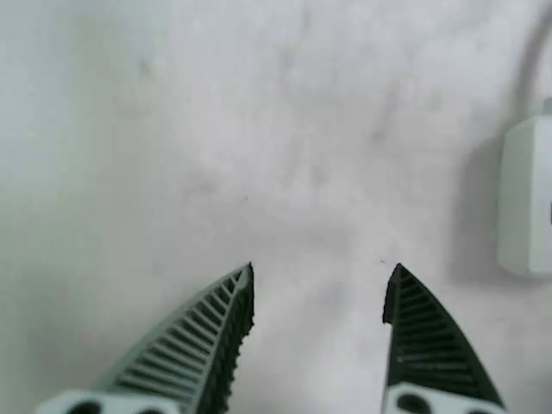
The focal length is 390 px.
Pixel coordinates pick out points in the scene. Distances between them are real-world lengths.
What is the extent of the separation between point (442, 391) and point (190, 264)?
0.299ft

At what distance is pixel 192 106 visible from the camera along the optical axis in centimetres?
13.5

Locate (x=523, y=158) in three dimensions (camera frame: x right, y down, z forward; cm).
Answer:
(7.9, -1.3, 12.1)

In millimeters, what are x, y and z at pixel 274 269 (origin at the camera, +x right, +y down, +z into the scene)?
(3, 24, 137)

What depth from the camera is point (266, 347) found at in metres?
0.140

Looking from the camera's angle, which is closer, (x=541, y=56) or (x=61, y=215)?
(x=541, y=56)

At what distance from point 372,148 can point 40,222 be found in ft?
0.405

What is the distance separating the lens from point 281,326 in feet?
0.455

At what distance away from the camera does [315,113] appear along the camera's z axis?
0.426 feet

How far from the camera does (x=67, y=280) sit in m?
0.148

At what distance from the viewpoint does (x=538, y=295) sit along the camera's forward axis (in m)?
0.127

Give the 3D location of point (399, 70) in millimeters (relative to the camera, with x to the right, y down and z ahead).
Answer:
(42, -42, 125)

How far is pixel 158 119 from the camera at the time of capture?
0.137 m

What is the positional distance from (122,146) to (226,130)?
3.8 cm

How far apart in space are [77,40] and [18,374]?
0.131 m

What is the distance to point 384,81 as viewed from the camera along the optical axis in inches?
4.95

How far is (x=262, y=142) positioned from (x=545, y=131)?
3.41 inches

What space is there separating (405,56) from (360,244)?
6.2 centimetres

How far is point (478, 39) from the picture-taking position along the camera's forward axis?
0.121m
